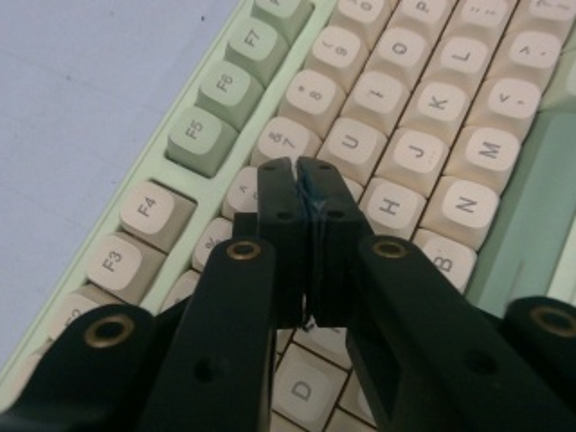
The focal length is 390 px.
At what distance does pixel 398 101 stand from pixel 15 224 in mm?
166

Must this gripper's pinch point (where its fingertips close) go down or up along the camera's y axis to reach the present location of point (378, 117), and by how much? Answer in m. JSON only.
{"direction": "up", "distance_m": 0.027}

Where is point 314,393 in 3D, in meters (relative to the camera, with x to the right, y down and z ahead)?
(0.007, 0.046, 0.102)

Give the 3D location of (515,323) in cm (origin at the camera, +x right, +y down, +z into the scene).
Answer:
(3.6, 1.7, 6.3)

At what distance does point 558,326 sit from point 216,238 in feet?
0.269

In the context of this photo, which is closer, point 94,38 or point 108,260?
point 108,260

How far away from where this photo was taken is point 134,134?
17.3 centimetres

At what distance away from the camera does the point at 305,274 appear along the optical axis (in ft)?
0.289

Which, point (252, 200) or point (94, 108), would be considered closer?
point (252, 200)

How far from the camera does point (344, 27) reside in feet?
0.435

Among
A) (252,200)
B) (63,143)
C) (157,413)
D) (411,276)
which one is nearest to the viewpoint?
(157,413)

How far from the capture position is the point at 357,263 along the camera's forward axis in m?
0.078

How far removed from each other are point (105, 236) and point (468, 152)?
0.365ft

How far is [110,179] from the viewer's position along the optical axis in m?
0.167

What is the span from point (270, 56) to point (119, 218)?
0.072 meters

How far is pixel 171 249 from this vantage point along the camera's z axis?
0.121 m

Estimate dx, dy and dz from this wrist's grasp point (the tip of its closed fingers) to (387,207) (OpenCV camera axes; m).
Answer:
(0.028, 0.002, 0.007)

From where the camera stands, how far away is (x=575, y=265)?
0.367 ft

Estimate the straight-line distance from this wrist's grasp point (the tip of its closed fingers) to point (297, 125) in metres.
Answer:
0.028

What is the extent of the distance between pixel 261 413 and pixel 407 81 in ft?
0.372

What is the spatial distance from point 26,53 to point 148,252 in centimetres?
16.0

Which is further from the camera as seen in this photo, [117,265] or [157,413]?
[117,265]

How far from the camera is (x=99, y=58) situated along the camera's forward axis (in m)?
0.191

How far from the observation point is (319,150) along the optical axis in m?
0.124

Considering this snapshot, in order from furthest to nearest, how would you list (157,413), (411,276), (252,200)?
1. (252,200)
2. (411,276)
3. (157,413)

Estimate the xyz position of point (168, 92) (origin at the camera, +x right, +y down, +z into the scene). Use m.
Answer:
(-0.055, -0.057, 0.178)

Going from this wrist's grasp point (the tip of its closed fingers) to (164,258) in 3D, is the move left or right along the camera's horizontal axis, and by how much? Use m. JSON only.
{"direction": "left", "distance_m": 0.039}
